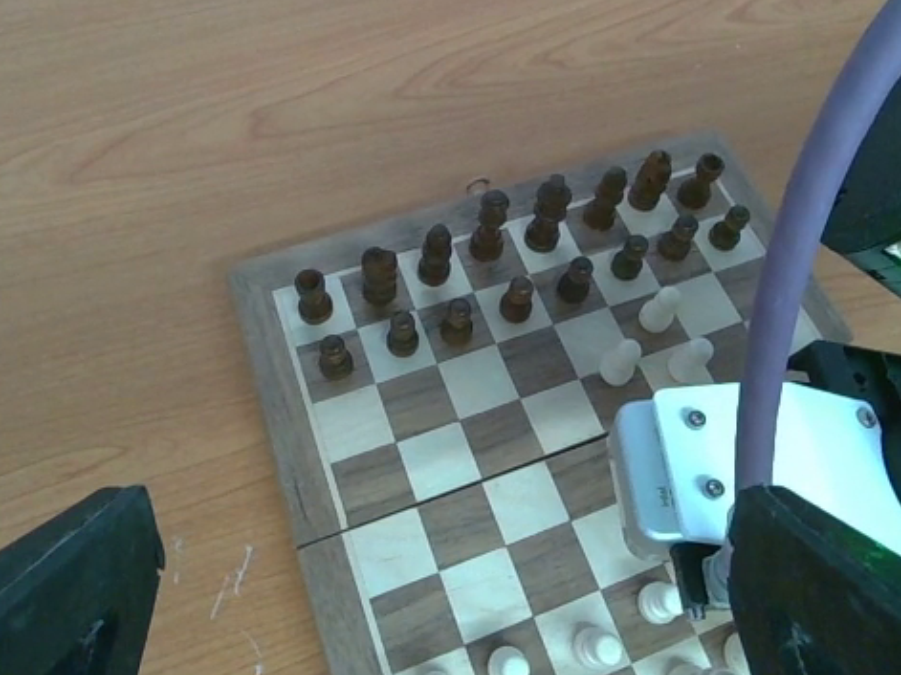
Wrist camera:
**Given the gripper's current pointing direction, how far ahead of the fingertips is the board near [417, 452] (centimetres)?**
19.7

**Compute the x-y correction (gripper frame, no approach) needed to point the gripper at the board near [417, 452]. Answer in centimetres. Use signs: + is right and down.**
[-1.1, 14.6]

